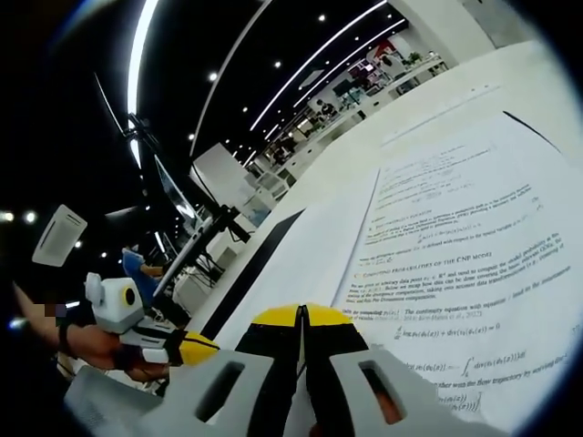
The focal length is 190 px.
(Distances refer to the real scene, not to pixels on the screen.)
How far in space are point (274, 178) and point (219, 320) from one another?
309.2 cm

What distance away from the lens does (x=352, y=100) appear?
4583 mm

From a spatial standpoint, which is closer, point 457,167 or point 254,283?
point 457,167

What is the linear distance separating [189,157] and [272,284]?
5.020m

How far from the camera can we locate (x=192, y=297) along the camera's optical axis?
1403 millimetres

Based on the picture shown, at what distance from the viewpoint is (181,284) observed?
1.395 metres

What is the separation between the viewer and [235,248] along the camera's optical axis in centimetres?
190.5

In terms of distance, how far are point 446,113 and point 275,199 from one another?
10.994 ft

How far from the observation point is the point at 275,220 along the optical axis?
532 mm

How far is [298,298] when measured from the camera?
17.0cm

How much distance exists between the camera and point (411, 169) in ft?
0.595

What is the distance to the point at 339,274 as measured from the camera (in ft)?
0.500

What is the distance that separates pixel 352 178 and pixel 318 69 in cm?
652.9

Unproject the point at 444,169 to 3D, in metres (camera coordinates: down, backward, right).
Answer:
(-0.049, -0.134, 0.133)

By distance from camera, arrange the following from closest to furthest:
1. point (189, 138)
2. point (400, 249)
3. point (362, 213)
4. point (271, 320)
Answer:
1. point (271, 320)
2. point (400, 249)
3. point (362, 213)
4. point (189, 138)

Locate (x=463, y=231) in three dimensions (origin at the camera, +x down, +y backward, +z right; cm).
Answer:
(0.5, -8.4, 9.8)

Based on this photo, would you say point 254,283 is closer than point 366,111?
Yes

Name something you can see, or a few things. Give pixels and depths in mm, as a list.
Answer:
- printed text (455, 247): 82 mm
